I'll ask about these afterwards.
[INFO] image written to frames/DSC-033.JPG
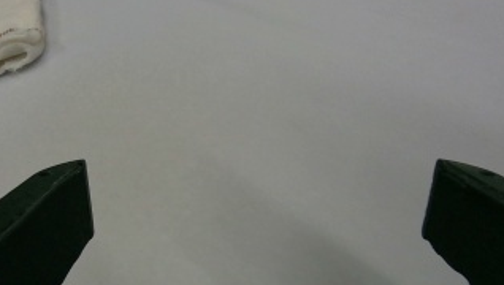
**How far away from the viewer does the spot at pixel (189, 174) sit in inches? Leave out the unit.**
6.9

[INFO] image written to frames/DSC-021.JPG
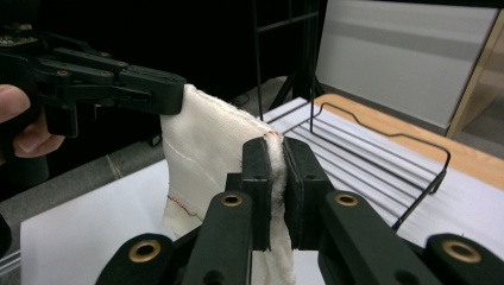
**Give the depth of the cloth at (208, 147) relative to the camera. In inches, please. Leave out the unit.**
6.6

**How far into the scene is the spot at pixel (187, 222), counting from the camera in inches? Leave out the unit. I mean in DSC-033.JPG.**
6.3

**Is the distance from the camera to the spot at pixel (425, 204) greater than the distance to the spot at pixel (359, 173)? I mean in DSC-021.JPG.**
no

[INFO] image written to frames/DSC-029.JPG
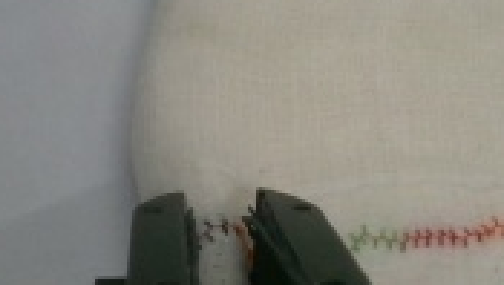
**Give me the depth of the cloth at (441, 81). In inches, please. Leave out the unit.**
5.1

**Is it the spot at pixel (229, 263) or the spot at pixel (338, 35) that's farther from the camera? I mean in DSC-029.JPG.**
spot at pixel (338, 35)

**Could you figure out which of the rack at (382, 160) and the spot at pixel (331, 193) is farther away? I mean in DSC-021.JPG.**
rack at (382, 160)

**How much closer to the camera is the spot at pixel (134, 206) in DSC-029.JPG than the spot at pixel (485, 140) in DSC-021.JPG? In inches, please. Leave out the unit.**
46.0

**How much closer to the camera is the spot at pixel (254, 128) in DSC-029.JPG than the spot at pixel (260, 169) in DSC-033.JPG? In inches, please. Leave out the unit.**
2.5

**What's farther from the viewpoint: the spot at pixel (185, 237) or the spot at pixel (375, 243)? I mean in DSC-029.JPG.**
spot at pixel (375, 243)

